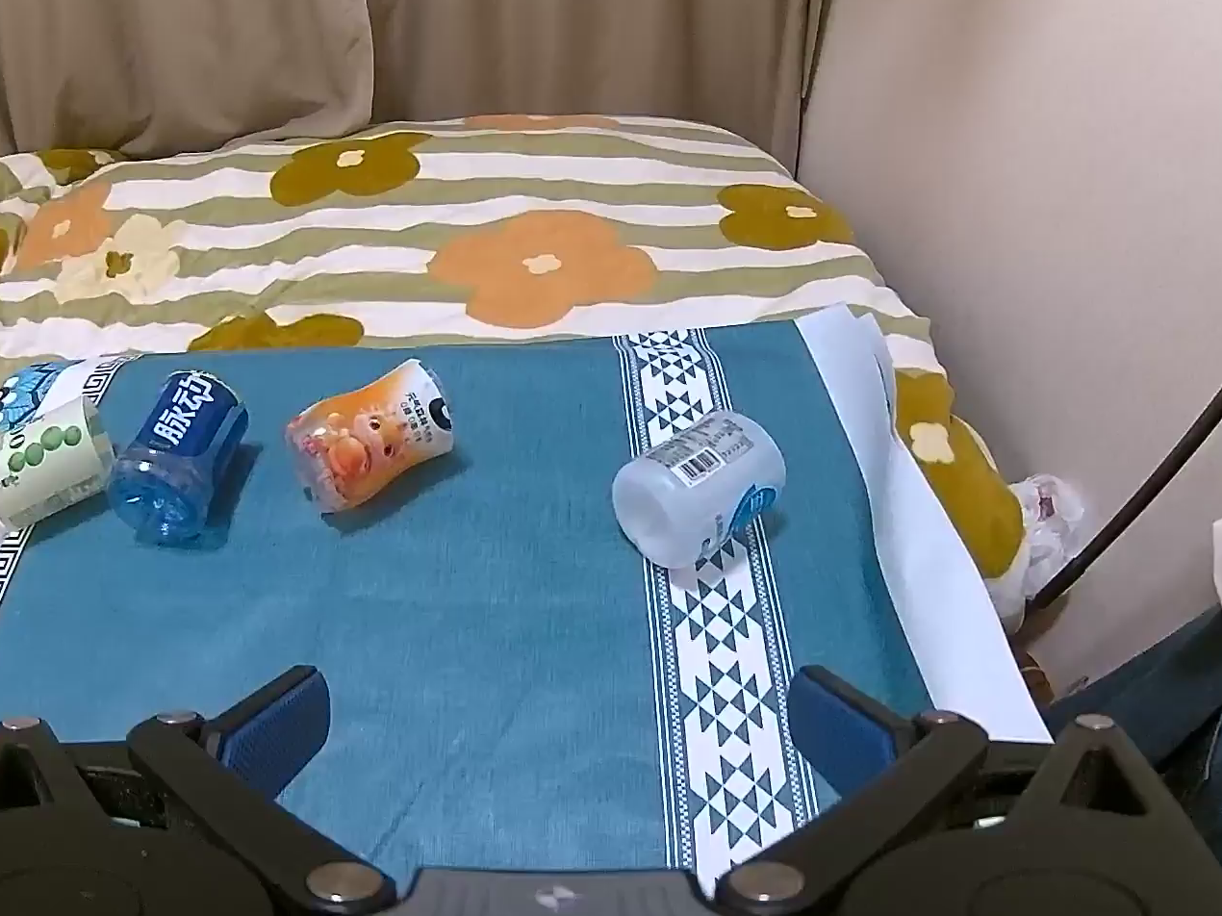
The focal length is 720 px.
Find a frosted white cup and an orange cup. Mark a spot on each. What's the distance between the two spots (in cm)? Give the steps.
Frosted white cup: at (701, 490), depth ~ 33.8 cm
Orange cup: at (369, 442), depth ~ 36.7 cm
Offset across the image ~ 16.9 cm
Depth offset = 36.7 - 33.8 = 2.9 cm
Distance = sqrt(offset across the image**2 + depth offset**2) = sqrt(16.9**2 + 2.9**2) = 17.1 cm
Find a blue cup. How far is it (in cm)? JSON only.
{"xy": [182, 461], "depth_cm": 35.1}
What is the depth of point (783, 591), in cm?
36.6
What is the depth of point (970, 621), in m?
0.287
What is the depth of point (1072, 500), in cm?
71.3
